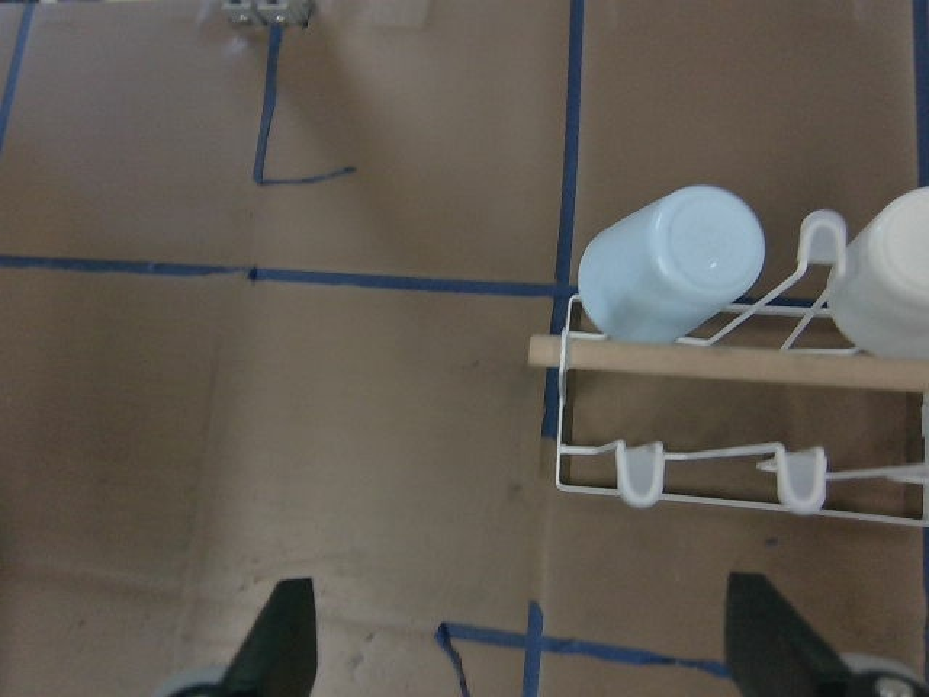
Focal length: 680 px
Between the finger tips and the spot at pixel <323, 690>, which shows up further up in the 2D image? the finger tips
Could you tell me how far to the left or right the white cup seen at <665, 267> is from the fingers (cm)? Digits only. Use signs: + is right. +7.7
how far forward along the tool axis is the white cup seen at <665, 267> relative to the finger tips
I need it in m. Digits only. 0.154
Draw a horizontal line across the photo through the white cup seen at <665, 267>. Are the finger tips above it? no
